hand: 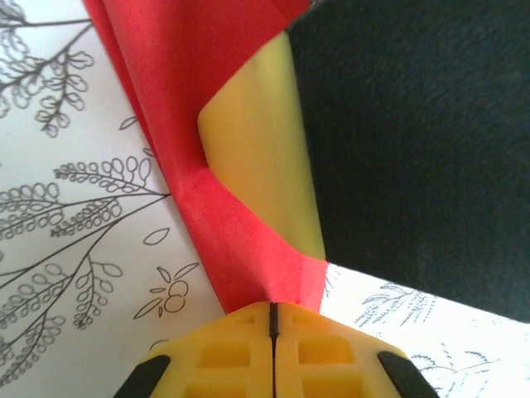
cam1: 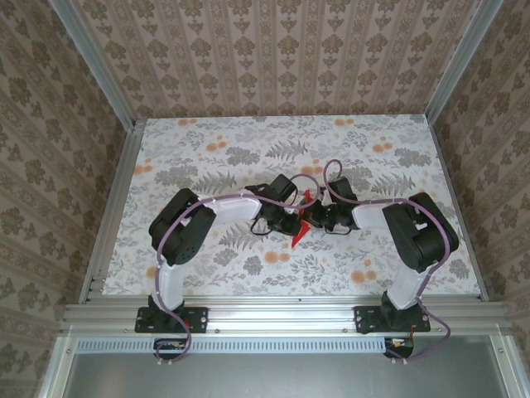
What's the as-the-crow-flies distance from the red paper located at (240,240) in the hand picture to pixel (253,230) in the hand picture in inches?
The Euclidean distance from the red paper located at (240,240) in the hand picture to pixel (253,230) in the hand picture measures 0.2 inches.

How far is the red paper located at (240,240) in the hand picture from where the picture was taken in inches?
From the lens, the red paper located at (240,240) in the hand picture is about 3.4 inches away.

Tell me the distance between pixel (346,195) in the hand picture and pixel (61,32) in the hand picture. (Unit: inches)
Pixel (346,195) in the hand picture and pixel (61,32) in the hand picture sit about 2.5 inches from each other.

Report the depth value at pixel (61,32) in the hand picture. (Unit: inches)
The estimated depth of pixel (61,32) in the hand picture from the camera is 2.5 inches.

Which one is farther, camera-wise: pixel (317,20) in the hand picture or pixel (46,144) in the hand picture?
Comparing pixel (46,144) in the hand picture and pixel (317,20) in the hand picture, the more distant object is pixel (46,144) in the hand picture.

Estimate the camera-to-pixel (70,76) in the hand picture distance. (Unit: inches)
The distance from the camera to pixel (70,76) in the hand picture is 2.6 inches.

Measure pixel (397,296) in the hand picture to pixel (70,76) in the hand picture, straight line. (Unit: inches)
Straight-line distance, pixel (397,296) in the hand picture to pixel (70,76) in the hand picture: 4.9 inches.

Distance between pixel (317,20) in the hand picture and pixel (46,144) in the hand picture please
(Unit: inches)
As the crow flies, pixel (317,20) in the hand picture to pixel (46,144) in the hand picture is 2.3 inches.

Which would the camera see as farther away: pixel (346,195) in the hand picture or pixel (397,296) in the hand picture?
Of pixel (346,195) in the hand picture and pixel (397,296) in the hand picture, the one farther from the camera is pixel (397,296) in the hand picture.

